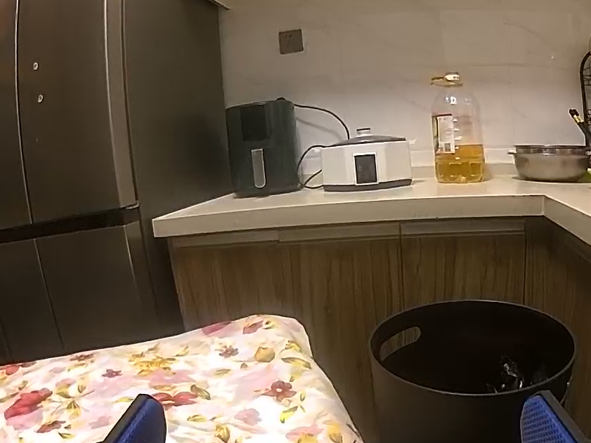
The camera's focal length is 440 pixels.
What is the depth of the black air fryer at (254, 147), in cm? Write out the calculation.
Real size: about 22.6 cm
Endpoints: (228, 150), (297, 144)
Apparent size = sqrt((297 - 228)^2 + (150 - 144)^2) = 69 px
Depth = focal length * real size / apparent size = 440 * 22.6 / 69 = 144.1 cm
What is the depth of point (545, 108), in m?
1.36
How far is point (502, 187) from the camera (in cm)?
109.3
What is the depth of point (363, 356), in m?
1.13
